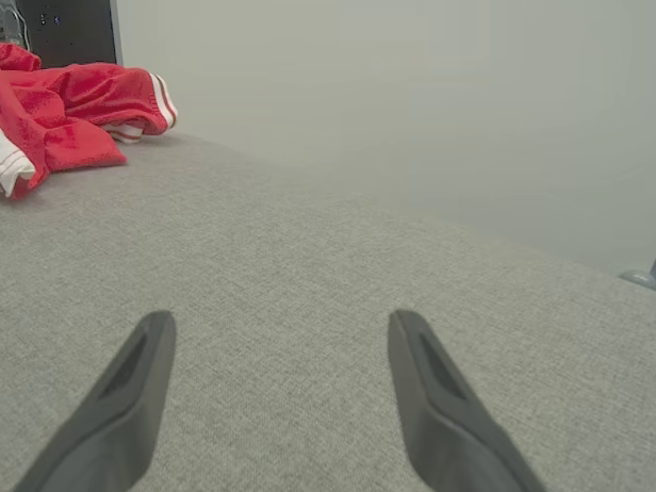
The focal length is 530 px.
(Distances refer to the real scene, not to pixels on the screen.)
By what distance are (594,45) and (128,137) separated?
1.512 ft

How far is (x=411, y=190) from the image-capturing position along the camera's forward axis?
73.7 cm

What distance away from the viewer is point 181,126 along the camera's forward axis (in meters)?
1.006

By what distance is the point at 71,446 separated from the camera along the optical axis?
0.224 ft

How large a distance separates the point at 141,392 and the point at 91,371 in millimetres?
119

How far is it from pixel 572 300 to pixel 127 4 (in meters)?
1.004

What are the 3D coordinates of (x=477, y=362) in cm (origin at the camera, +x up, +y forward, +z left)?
(-4.6, 21.0, -5.8)

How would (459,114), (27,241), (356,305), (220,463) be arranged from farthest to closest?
(459,114) → (27,241) → (356,305) → (220,463)

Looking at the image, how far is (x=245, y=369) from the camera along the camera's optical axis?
19.2 cm

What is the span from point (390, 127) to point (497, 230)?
195 millimetres

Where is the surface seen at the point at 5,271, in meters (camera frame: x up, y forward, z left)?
(-0.012, 0.238, 0.155)

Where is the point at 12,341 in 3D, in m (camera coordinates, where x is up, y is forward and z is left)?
(-0.038, 0.195, 0.125)

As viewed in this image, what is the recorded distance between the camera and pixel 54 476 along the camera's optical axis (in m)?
0.063

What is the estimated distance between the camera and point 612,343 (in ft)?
0.782

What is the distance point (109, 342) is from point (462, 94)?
558 millimetres

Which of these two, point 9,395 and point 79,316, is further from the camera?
point 79,316

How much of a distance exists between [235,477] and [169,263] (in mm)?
134

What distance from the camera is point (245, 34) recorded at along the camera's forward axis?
32.87 inches

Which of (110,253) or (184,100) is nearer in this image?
(110,253)

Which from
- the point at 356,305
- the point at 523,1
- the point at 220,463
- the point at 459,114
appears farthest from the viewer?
the point at 459,114

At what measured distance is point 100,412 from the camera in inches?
2.95

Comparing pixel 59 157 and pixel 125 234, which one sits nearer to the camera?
pixel 125 234

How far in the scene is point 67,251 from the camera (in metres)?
0.259
